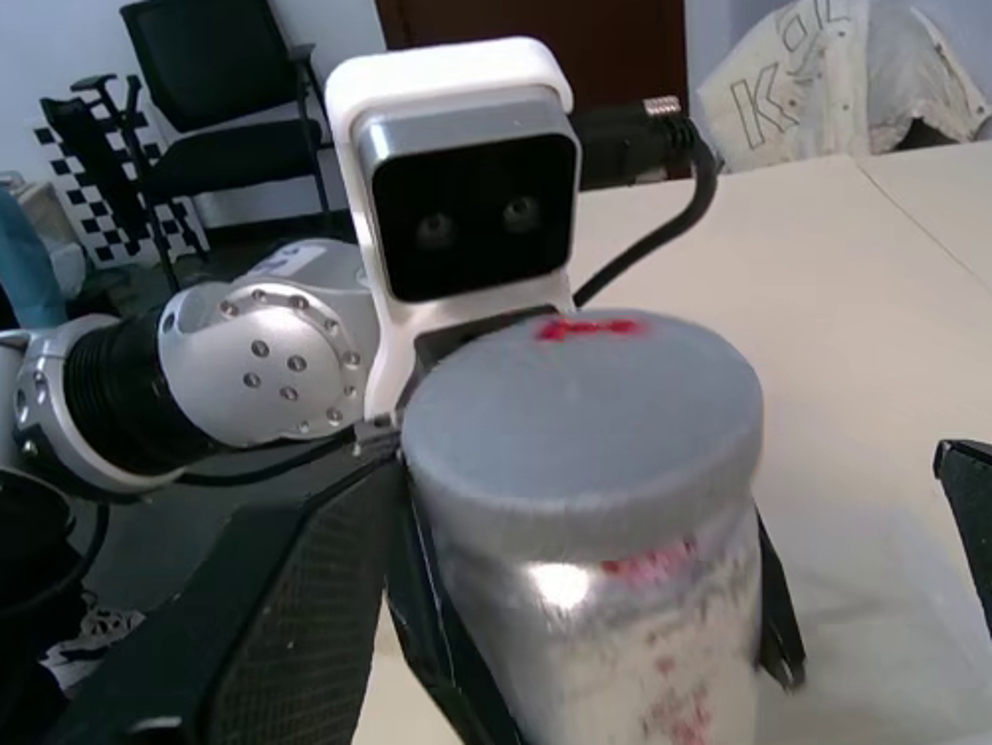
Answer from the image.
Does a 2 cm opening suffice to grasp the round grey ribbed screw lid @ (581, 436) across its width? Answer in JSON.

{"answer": false}

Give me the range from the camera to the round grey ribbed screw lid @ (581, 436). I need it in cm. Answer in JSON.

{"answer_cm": 9.8}

